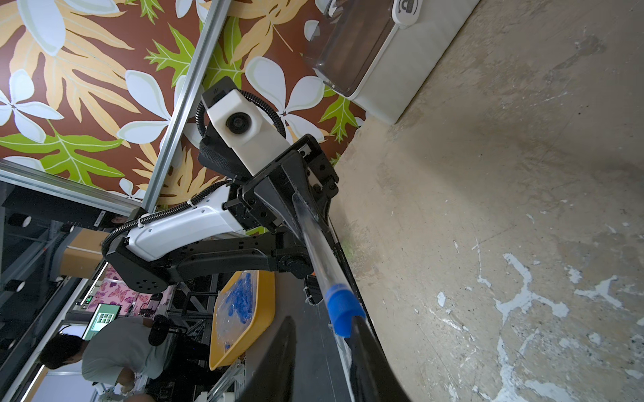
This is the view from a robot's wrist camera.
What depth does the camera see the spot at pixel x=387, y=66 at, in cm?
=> around 42.9 centimetres
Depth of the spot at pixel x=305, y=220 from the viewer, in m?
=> around 0.182 metres
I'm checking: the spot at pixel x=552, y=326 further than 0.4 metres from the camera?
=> nope
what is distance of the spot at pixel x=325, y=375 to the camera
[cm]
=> around 43.7 centimetres
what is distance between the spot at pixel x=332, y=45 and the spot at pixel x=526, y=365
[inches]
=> around 19.2 inches
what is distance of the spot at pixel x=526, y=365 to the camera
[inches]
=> around 9.0 inches
